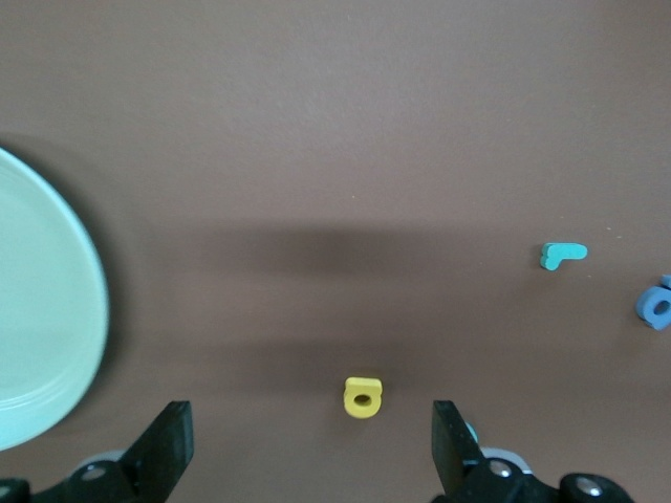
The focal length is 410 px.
TCP correction for the blue plate at <55, 311> - 0.167 meters to the left, 0.020 meters up
distance from camera to the blue plate at <55, 311> - 0.251 meters
